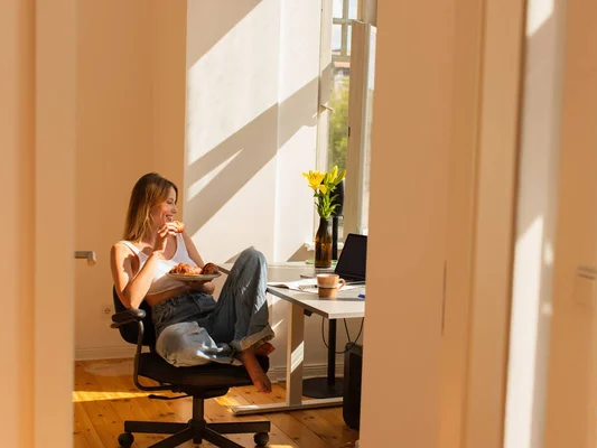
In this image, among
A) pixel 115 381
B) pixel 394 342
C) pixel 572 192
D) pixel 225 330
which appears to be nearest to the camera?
pixel 572 192

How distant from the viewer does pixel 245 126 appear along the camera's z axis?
182 inches

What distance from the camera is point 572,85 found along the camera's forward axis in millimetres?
1724

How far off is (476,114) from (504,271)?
0.34 meters

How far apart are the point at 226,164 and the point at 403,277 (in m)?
2.61

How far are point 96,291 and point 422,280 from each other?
10.8 ft

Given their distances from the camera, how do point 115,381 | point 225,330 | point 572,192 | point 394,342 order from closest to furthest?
1. point 572,192
2. point 394,342
3. point 225,330
4. point 115,381

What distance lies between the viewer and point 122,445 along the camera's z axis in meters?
3.47

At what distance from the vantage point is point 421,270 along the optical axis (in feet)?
6.64

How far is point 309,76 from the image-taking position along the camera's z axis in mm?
4800

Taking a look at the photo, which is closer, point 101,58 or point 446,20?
point 446,20

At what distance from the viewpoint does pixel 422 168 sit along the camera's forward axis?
202 centimetres

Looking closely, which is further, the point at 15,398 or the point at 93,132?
the point at 93,132

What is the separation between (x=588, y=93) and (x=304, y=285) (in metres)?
2.19

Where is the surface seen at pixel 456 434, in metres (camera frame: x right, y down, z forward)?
(0.34, 0.45, 1.74)

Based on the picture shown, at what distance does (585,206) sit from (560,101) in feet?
0.79

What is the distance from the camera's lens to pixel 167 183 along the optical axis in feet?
11.8

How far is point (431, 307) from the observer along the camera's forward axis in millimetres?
1974

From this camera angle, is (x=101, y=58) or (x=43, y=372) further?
(x=101, y=58)

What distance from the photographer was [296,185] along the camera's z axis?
4.79 metres

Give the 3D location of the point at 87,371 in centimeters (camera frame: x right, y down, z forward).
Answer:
(-123, 86, 474)

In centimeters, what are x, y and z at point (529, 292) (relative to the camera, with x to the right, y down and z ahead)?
(51, 15, 176)

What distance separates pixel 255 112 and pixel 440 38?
275 centimetres
